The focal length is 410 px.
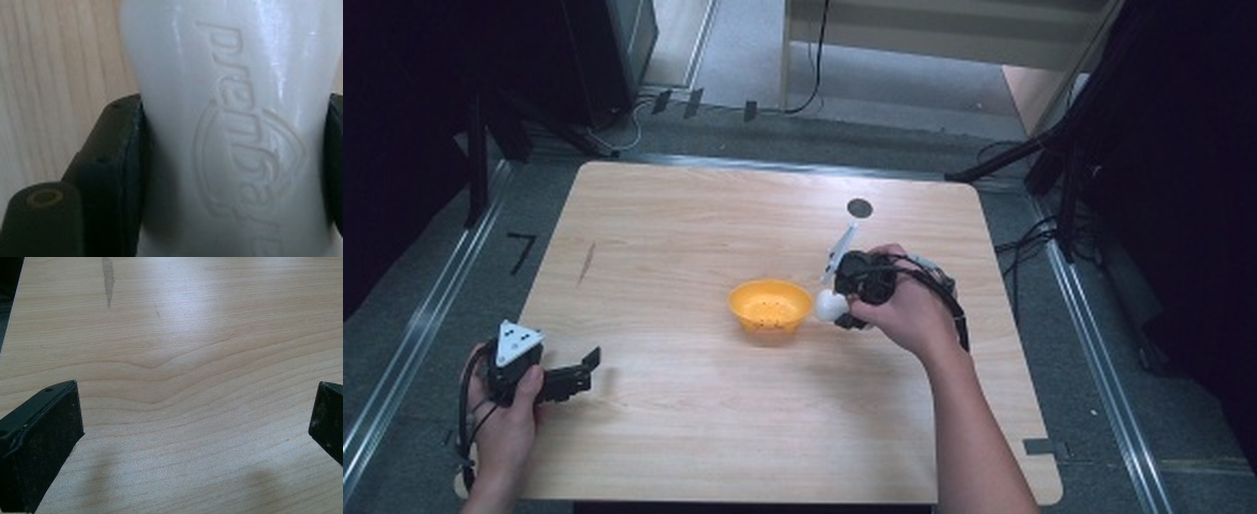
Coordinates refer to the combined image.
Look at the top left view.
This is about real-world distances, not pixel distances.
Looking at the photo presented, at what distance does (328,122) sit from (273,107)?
0.02 meters

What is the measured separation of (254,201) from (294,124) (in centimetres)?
1.8

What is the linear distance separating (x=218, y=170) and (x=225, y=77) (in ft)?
0.06

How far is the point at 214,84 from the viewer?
83mm

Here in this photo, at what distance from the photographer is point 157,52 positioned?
86 millimetres

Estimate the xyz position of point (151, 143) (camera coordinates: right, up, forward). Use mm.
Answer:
(-4, -3, 93)

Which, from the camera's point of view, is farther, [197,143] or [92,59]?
[92,59]

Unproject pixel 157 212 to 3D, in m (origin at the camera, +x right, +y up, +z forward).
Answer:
(-0.003, -0.018, 0.092)

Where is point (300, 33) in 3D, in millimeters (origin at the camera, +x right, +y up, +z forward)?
(27, 20, 83)

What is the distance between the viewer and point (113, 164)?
0.07m

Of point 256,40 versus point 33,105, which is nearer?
point 256,40

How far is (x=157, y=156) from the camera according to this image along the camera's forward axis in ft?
0.30

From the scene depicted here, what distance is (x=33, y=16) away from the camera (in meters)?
0.16

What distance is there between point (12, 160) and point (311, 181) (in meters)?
0.12

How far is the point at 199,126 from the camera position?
0.09 m

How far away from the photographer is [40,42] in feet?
0.53

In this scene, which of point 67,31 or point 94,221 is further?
point 67,31

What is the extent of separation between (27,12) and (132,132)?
0.330 feet

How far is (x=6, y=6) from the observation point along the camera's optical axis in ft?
0.53

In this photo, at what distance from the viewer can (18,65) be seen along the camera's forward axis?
6.43 inches

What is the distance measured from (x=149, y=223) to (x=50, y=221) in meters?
0.03
